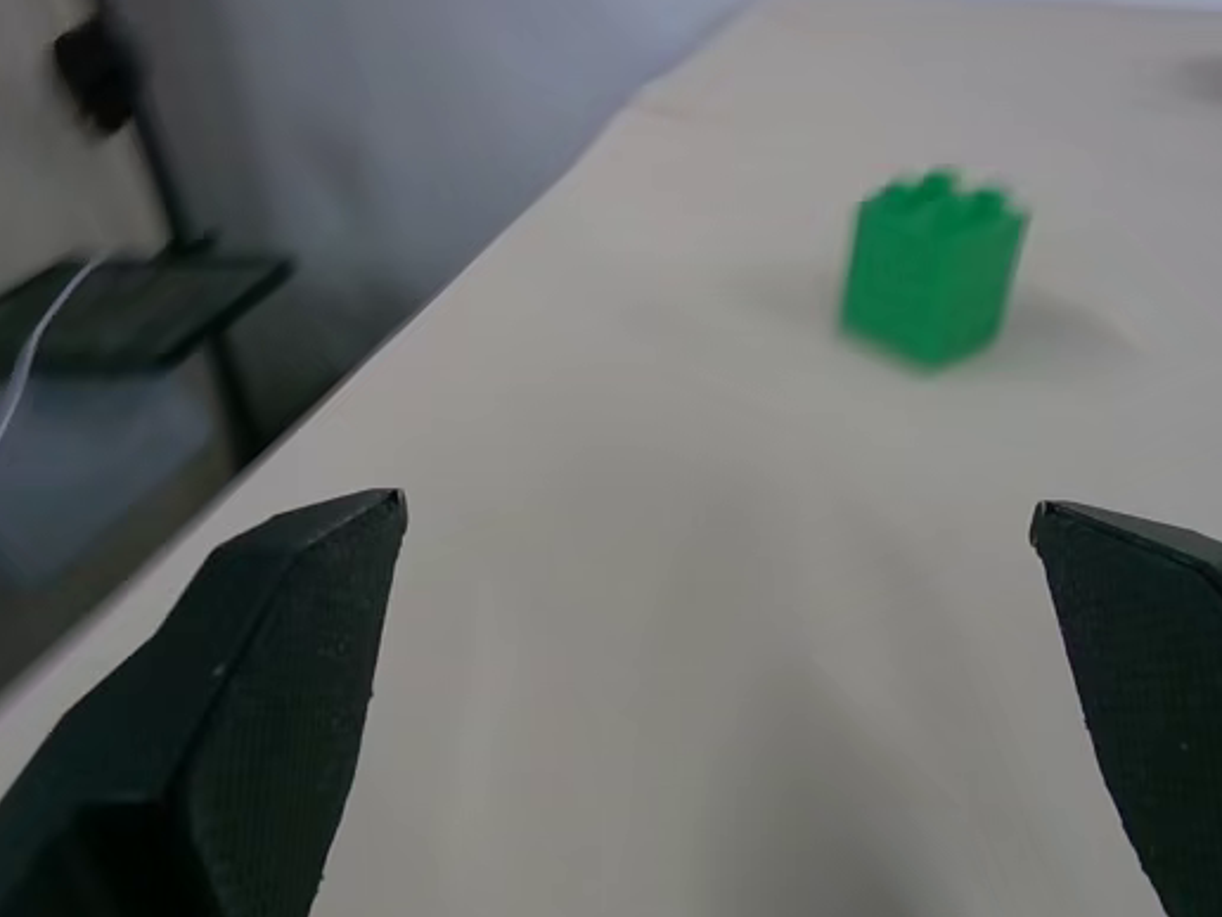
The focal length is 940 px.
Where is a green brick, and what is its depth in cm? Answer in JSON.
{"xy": [931, 273], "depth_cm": 25.2}
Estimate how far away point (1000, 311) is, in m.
0.272
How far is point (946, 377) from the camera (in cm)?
25.9
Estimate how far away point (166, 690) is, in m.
0.061
